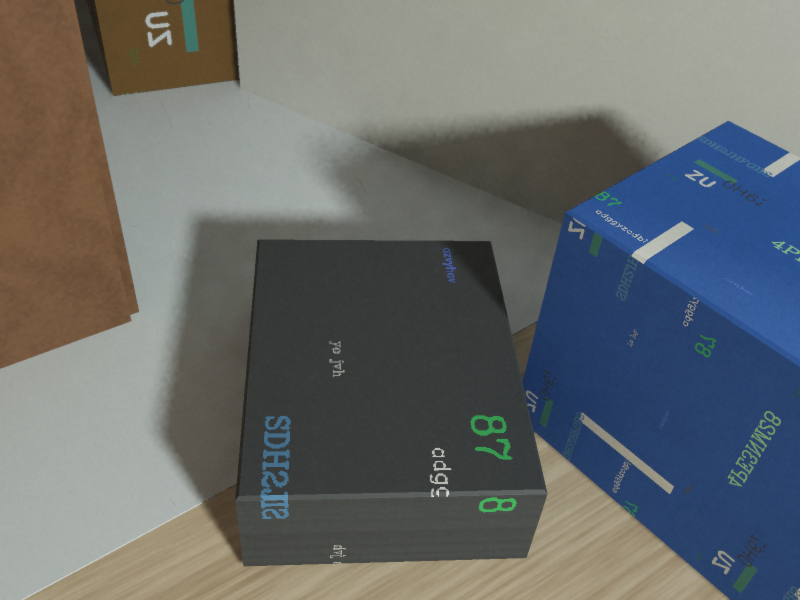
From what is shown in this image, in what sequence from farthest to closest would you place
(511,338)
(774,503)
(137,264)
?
(137,264) → (511,338) → (774,503)

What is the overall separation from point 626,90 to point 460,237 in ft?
0.246

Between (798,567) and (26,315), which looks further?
(26,315)

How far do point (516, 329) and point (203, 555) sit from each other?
11.9 cm

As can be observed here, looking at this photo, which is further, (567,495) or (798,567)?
(567,495)

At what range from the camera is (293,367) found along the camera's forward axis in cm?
21.2

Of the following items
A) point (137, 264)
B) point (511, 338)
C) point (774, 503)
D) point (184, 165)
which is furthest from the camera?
point (184, 165)

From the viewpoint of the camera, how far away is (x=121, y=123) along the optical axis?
0.340 metres

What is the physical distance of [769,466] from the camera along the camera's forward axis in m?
0.179

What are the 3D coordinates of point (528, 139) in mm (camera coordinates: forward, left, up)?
(297, -45, 57)

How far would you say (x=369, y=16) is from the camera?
12.01 inches

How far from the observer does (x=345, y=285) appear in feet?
0.771

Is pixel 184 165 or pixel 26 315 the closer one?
pixel 26 315

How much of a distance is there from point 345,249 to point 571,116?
0.095 meters

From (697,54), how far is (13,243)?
19.9 centimetres

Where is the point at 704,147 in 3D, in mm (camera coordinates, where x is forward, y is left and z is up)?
(215, -78, 39)

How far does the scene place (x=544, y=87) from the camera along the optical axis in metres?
0.282

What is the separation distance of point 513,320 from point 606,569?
8.8 cm

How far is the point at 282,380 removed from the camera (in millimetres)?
209

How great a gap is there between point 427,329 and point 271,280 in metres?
0.046

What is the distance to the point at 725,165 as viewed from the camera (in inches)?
8.26

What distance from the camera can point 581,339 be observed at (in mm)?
207

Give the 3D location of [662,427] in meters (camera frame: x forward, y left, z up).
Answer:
(0.199, -0.062, -0.030)
